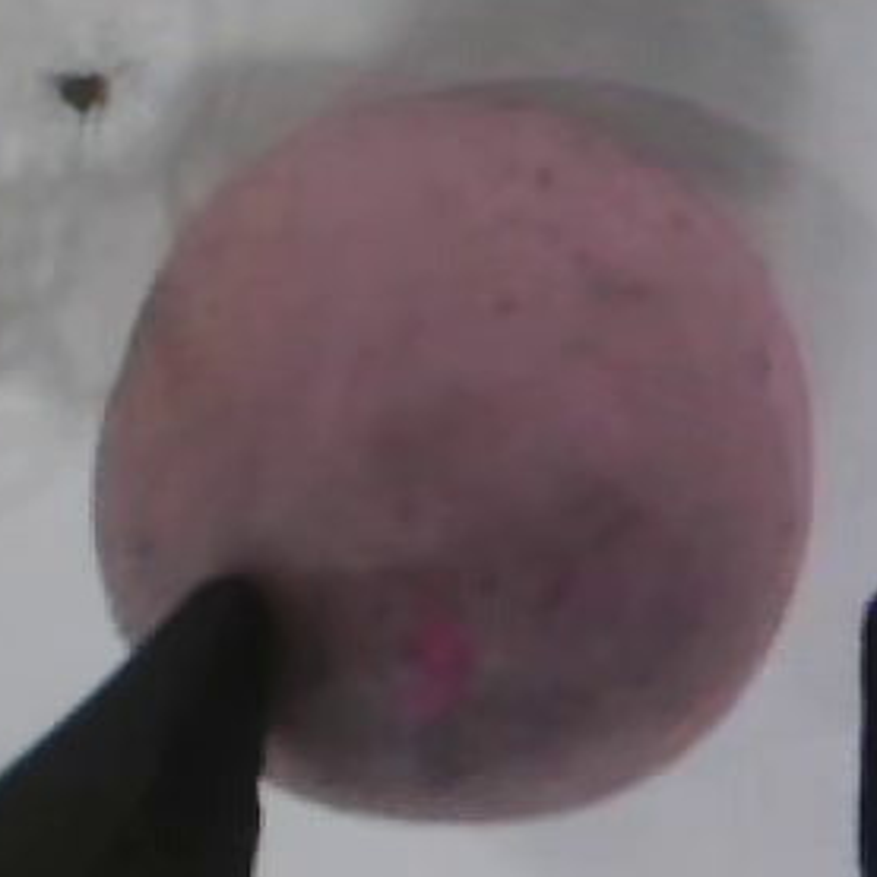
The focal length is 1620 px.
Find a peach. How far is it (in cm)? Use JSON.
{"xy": [454, 435], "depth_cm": 11.8}
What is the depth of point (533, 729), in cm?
12.3
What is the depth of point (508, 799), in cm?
12.8
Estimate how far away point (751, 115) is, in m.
0.147
